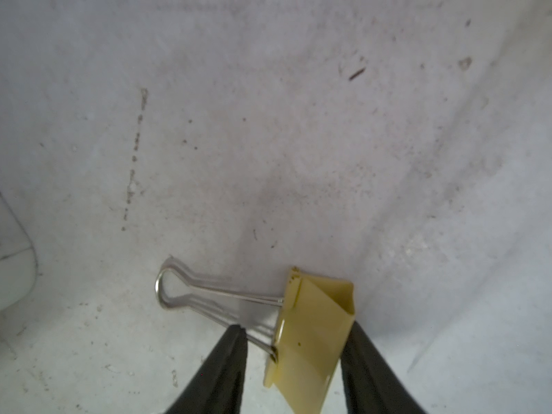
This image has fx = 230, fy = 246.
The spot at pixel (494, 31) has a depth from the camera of 2.6 inches.
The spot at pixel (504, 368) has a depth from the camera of 3.5 inches.
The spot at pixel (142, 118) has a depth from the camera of 3.5 inches.
